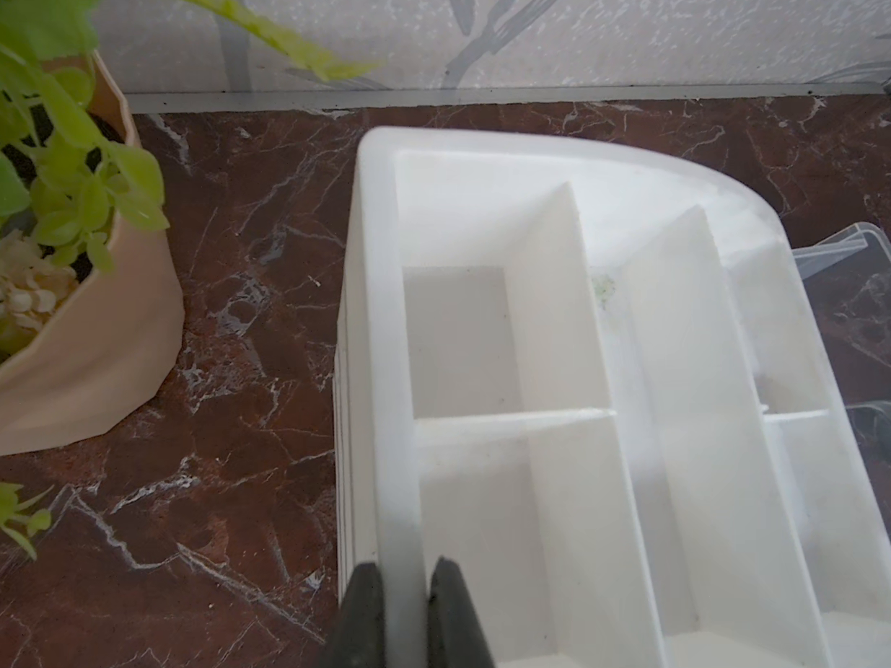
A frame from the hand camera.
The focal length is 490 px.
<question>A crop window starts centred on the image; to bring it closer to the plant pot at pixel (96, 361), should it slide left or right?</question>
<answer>Left</answer>
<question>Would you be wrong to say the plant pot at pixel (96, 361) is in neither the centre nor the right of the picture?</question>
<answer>No</answer>
